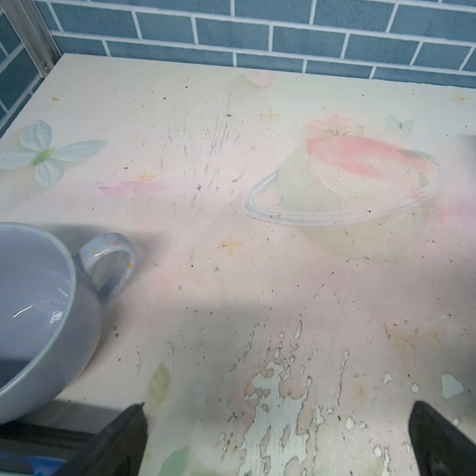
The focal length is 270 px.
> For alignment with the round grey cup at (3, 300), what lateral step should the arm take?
207 mm left
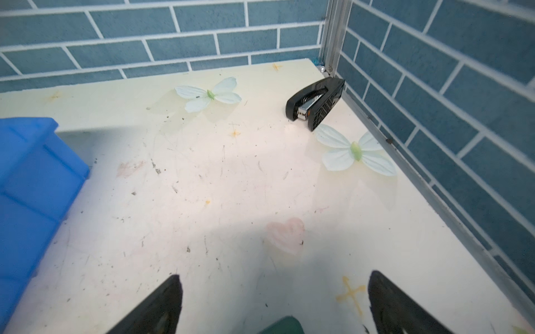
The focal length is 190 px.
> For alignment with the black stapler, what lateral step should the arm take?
71 mm right
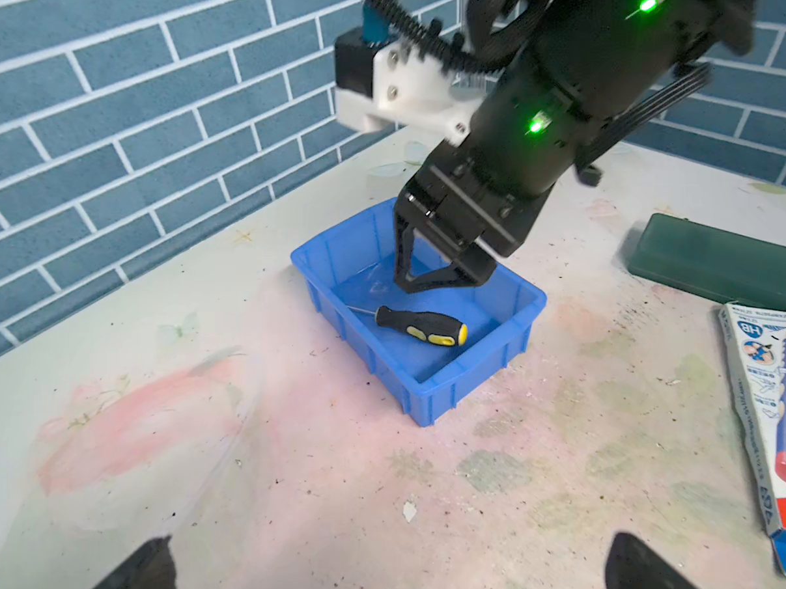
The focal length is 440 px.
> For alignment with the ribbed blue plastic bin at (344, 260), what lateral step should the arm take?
42 mm left
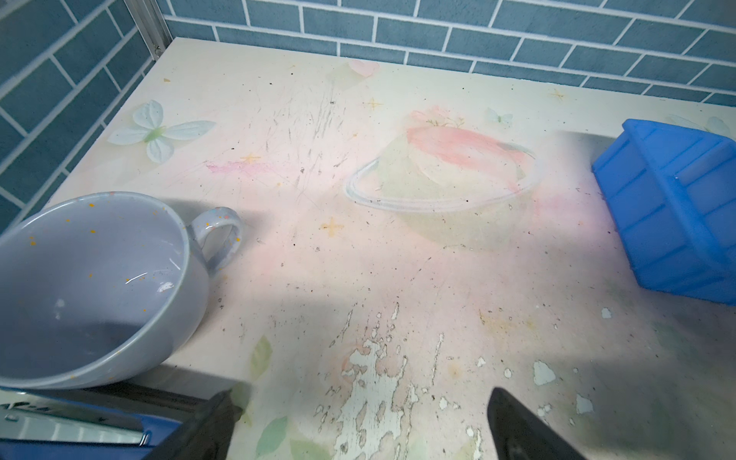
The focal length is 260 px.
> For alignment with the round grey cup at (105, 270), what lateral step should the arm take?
198 mm left
